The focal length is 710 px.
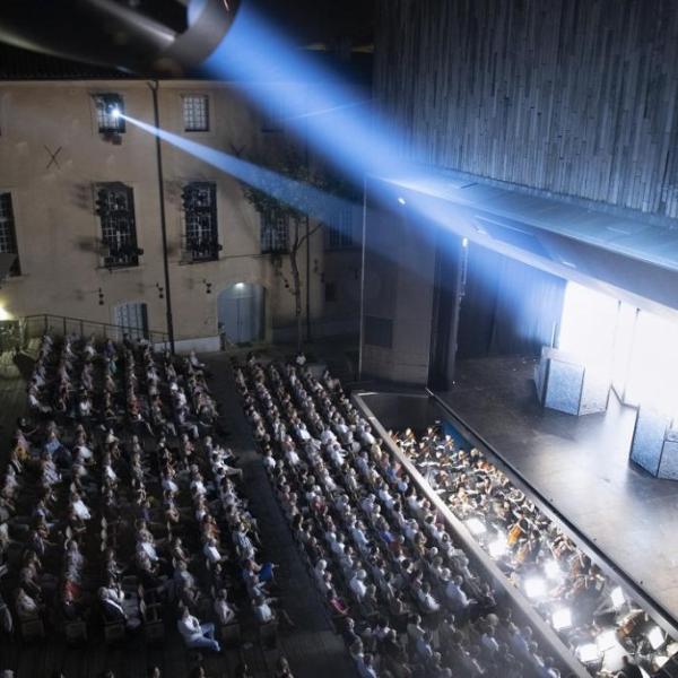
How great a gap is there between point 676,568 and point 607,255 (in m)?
6.31

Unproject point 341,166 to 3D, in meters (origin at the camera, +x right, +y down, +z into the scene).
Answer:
(0.10, -6.15, 25.48)

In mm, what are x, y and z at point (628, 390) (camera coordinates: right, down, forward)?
(8421, 1494, 20734)

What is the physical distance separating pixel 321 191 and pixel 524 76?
34.3ft

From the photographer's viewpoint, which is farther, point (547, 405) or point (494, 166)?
point (547, 405)

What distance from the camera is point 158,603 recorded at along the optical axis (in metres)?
12.1

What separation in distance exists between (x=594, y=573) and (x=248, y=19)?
1660cm

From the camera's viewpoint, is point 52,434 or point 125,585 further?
point 52,434

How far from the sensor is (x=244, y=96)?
24.6 m

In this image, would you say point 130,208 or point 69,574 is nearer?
point 69,574

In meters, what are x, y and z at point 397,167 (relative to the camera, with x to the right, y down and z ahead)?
(1.75, -5.16, 21.50)

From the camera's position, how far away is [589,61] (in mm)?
13695

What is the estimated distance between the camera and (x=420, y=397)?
22.4m

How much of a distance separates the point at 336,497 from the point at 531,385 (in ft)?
31.1

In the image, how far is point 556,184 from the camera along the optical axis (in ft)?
49.2

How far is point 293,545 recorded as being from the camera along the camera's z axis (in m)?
14.8

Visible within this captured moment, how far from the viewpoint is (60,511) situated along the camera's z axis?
14844 millimetres

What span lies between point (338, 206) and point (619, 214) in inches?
538

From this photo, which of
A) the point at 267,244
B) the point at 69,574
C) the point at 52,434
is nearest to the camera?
the point at 69,574

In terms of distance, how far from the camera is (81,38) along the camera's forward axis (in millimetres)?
2713

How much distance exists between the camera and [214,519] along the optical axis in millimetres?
14328

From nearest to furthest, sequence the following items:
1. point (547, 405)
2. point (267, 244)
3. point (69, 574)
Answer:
1. point (69, 574)
2. point (547, 405)
3. point (267, 244)

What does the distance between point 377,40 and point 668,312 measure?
45.4ft
